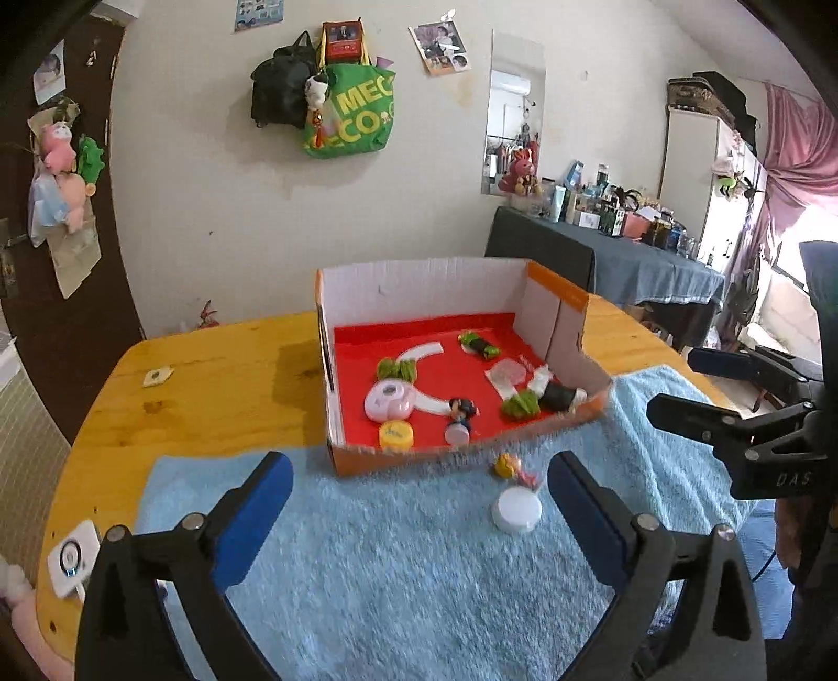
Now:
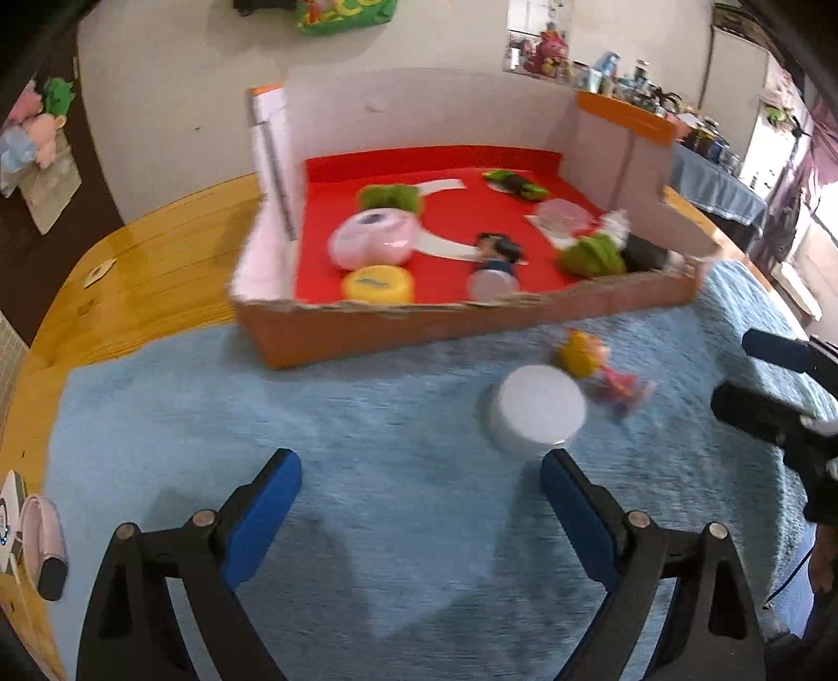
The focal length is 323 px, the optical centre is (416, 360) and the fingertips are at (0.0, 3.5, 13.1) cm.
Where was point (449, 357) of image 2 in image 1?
[435, 471]
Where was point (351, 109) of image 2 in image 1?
[368, 293]
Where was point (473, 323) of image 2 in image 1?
[447, 455]
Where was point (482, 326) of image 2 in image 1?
[452, 456]
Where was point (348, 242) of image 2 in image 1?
[378, 406]
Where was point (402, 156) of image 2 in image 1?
[402, 325]
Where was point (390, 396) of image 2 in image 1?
[405, 491]
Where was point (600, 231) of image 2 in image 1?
[529, 384]
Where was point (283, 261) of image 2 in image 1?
[334, 410]
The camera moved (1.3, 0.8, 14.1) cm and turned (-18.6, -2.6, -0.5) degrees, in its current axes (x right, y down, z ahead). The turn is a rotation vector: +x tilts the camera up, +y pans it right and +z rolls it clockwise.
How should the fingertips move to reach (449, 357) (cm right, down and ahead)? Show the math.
In image 1: (435, 471)
Lens distortion: small
With the camera's turn undone = (435, 471) rotated by (18.6, 2.6, 0.5) degrees = (448, 362)
Disparity in y = 362 − 357 = 5 px, too small to triangulate
Depth by eye ≈ 14.9 cm
Right of the camera = (x − centre x) × depth / focal length = (449 − 416) × 14.9 / 323 = 1.5 cm
Down from the camera = (y − centre y) × depth / focal length = (357 − 360) × 14.9 / 323 = -0.1 cm
Offset = (right, down, depth) − fingertips = (1.5, -0.1, 14.9) − (0.0, 3.5, 13.1) = (1.5, -3.6, 1.8) cm
If I closed now, would that point be between the fingertips? no
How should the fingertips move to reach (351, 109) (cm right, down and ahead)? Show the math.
In image 1: (368, 293)
Lens distortion: too large to triangulate
Depth by eye ≈ 21.0 cm
Right of the camera ≈ -5.6 cm
Down from the camera ≈ -21.4 cm
Offset = (right, down, depth) − fingertips = (-5.6, -21.4, 21.0) − (0.0, 3.5, 13.1) = (-5.6, -24.9, 7.9) cm
If I closed now, would that point be between the fingertips? no
